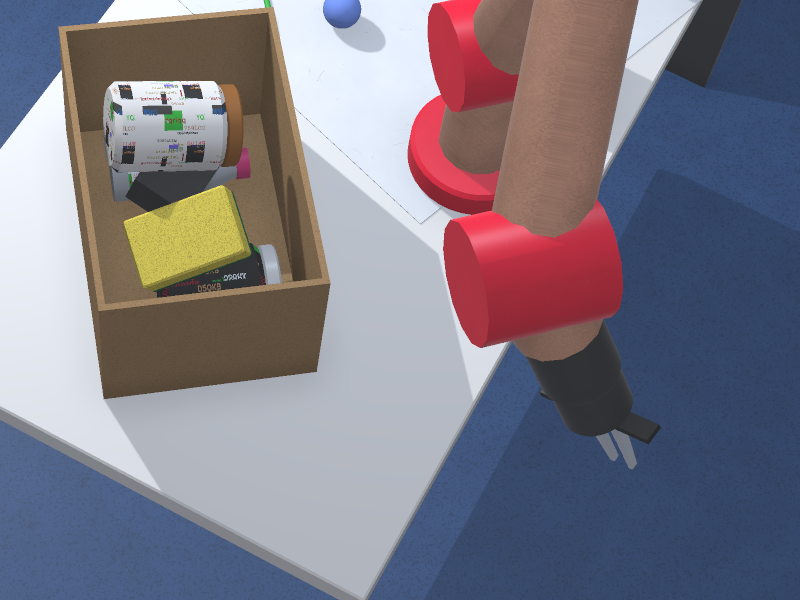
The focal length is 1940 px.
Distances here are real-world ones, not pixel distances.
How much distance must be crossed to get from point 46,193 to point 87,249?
0.181 m

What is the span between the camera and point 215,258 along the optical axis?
67.93 inches

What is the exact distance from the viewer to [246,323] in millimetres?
1716

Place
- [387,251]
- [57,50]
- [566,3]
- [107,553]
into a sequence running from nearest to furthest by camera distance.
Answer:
[566,3], [387,251], [107,553], [57,50]

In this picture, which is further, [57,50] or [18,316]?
[57,50]

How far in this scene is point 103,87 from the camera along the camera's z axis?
186.8 cm

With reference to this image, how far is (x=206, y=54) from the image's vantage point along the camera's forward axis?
1854 mm

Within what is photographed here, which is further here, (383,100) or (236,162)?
(383,100)

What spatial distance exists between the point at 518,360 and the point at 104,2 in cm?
80.0

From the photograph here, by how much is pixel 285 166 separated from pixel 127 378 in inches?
9.81

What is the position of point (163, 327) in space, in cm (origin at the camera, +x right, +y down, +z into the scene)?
(-20.6, 2.4, 169.2)

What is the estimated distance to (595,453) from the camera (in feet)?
8.283

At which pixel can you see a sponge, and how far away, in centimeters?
(187, 239), 173.2 centimeters

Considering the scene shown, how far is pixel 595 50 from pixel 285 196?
0.475 m

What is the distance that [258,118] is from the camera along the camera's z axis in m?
1.957

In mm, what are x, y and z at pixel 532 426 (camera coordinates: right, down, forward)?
(173, 165, 2534)

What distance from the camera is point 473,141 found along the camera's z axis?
73.53 inches

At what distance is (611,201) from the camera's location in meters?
2.718
